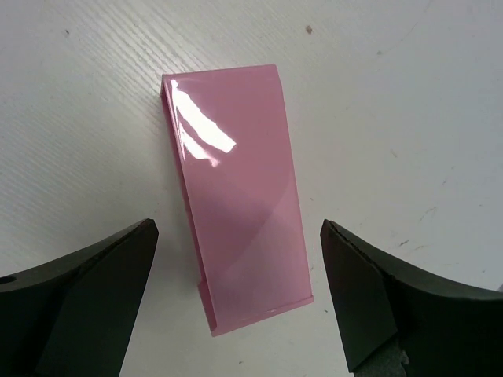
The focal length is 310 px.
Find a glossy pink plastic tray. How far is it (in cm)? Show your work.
Location: (225, 115)
Edge pixels: (217, 70), (265, 317)
Apparent size = sqrt((265 - 217)^2 + (317 - 70)^2) = 252 px
True size ≈ 16.2 cm
Distance = focal length * true size / apparent size = 310 * 16.2 / 252 = 19.9 cm
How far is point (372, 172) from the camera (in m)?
0.303
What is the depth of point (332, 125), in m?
0.283
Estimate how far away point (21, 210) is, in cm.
22.3
